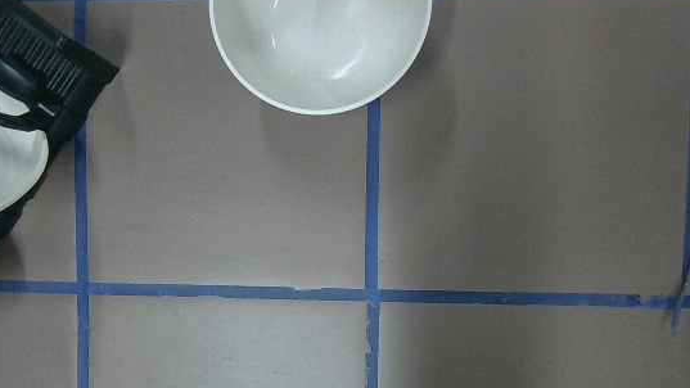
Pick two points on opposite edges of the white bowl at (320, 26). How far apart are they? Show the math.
Real size ≈ 14.3 cm
Opposite edges: (212, 30), (427, 30)
Apparent size = 427 − 212 = 215 px
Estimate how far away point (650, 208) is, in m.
0.453
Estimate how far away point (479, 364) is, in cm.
47.0
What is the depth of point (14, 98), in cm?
45.7
